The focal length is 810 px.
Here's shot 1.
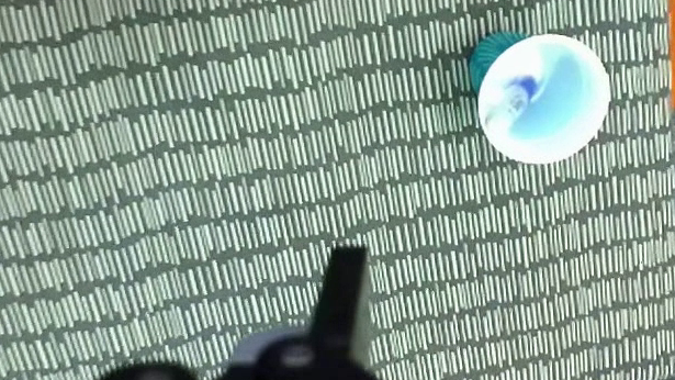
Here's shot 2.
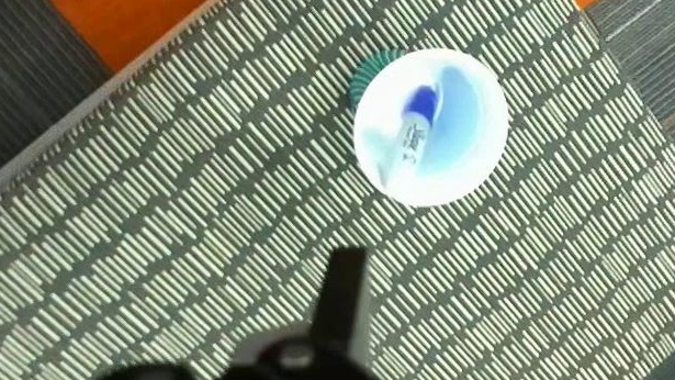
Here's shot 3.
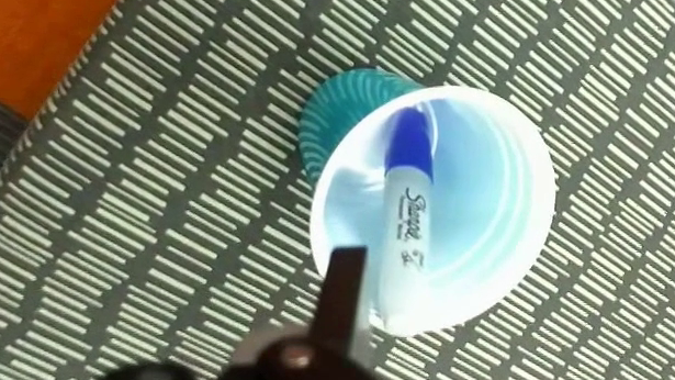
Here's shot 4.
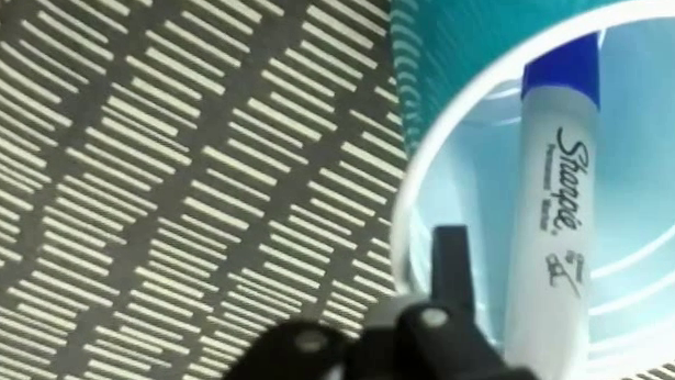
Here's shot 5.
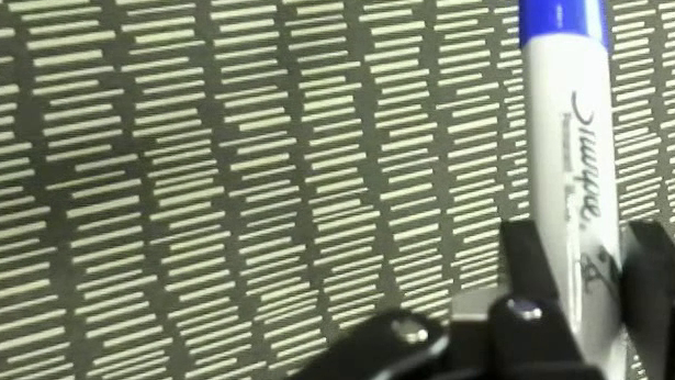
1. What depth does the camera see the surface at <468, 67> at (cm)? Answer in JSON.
{"result_cm": 38.3}
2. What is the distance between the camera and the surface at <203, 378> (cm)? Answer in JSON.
{"result_cm": 36.3}
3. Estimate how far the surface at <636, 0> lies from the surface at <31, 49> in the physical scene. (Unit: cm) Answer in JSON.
{"result_cm": 29.2}
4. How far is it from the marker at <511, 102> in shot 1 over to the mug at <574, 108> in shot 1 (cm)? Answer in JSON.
{"result_cm": 5.0}
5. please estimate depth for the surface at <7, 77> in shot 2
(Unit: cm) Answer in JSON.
{"result_cm": 105.9}
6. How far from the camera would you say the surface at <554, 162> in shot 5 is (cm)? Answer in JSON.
{"result_cm": 16.7}
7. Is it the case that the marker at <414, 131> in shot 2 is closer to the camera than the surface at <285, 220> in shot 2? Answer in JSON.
{"result": true}
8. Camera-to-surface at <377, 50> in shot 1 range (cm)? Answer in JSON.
{"result_cm": 66.6}
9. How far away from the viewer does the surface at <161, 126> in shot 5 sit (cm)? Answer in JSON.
{"result_cm": 33.9}
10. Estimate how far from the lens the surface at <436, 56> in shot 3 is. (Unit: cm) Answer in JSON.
{"result_cm": 40.0}
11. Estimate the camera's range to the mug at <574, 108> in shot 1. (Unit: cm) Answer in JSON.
{"result_cm": 58.6}
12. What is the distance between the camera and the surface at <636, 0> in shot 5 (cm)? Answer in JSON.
{"result_cm": 41.2}
